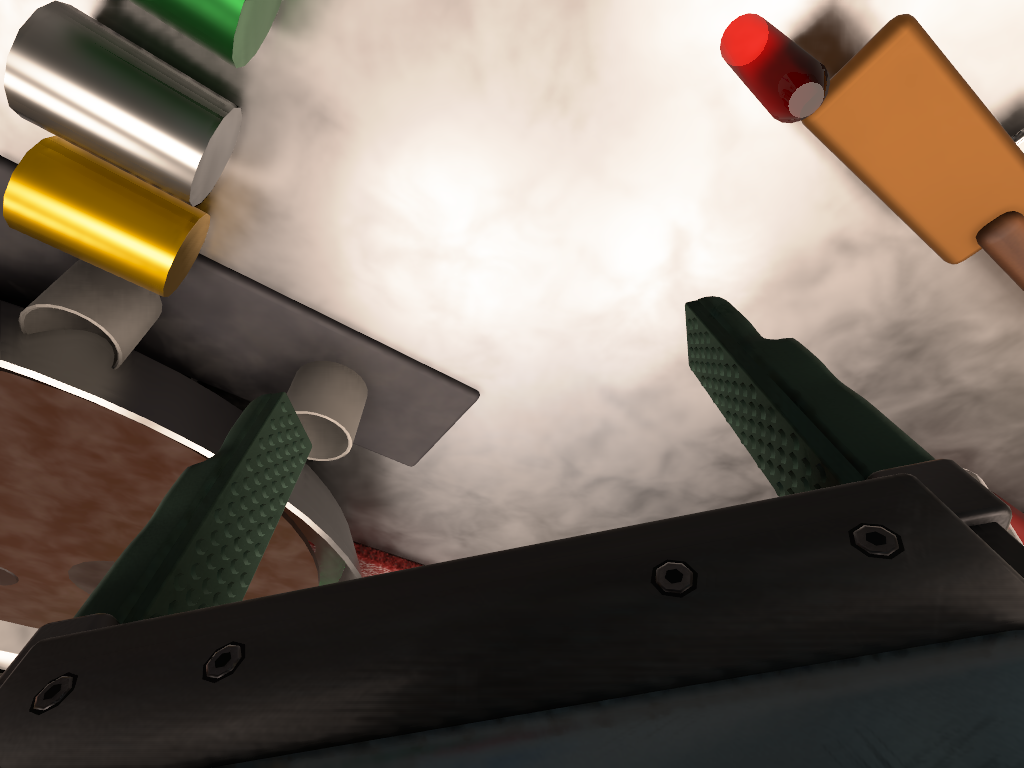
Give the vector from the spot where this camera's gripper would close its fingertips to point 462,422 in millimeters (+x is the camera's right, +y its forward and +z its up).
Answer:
(-43, 393, -40)

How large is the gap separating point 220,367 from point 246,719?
498mm

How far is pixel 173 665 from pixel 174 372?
18.50 inches

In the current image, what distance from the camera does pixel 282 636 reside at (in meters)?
0.06

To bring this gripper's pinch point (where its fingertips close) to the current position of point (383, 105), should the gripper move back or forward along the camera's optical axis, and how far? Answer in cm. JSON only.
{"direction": "forward", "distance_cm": 18.5}

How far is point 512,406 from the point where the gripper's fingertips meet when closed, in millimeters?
374

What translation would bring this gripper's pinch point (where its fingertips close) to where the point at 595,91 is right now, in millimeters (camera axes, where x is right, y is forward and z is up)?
(57, 175, 174)

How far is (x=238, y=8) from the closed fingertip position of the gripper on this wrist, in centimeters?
22.8

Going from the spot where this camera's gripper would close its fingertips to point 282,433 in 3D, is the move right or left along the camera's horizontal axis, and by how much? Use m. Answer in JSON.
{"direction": "left", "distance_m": 0.054}

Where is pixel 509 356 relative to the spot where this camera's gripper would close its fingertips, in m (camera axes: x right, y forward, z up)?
(0.004, 0.328, 0.023)

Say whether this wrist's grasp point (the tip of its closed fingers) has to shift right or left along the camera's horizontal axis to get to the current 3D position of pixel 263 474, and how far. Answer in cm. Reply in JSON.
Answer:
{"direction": "left", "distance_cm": 5.3}

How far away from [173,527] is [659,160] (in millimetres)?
344

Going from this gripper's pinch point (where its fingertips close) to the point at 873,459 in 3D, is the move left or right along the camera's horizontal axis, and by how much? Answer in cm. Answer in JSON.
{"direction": "right", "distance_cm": 6.1}

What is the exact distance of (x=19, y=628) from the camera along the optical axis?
804mm

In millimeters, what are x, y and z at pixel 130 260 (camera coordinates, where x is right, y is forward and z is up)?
(-242, 347, 79)

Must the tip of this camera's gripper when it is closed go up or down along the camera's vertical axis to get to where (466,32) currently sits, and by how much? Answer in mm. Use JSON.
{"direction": "up", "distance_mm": 197}

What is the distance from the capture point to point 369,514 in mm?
672

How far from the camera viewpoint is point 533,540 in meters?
0.70

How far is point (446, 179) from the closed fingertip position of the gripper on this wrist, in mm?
259

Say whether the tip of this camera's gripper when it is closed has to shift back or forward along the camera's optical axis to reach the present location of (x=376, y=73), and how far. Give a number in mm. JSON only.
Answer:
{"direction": "forward", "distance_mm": 172}
